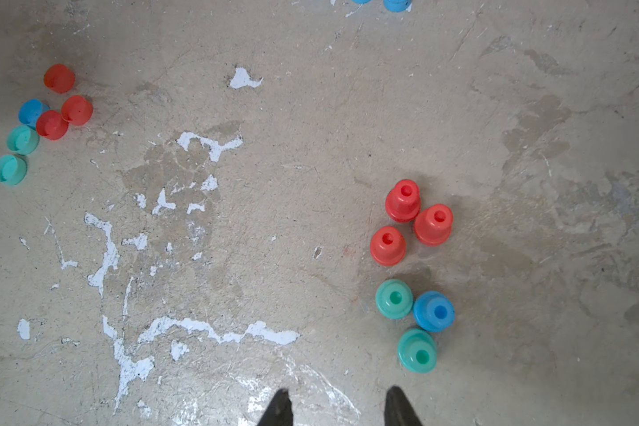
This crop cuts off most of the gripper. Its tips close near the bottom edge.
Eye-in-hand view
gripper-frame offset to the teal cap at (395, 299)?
right: 37 mm / down: 31 mm / forward: 91 mm
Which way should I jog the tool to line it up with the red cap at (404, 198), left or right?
right
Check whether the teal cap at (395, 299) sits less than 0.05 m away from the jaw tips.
no
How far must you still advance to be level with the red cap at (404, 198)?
~128 mm
